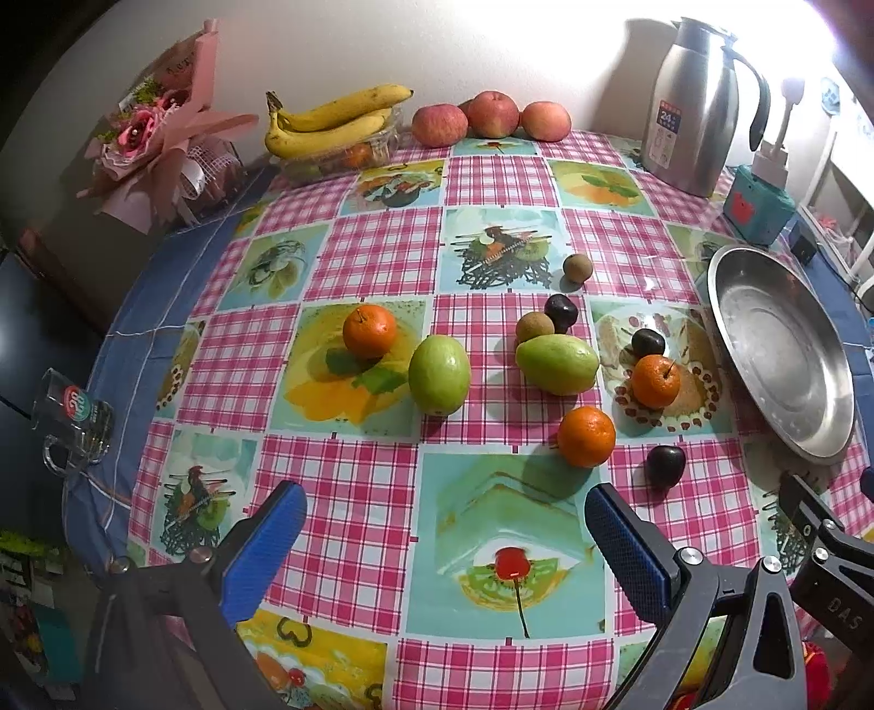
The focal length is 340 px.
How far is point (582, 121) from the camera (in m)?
0.37
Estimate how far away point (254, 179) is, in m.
0.44
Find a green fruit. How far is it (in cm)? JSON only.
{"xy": [560, 366], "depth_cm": 18.8}
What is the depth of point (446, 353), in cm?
19.8
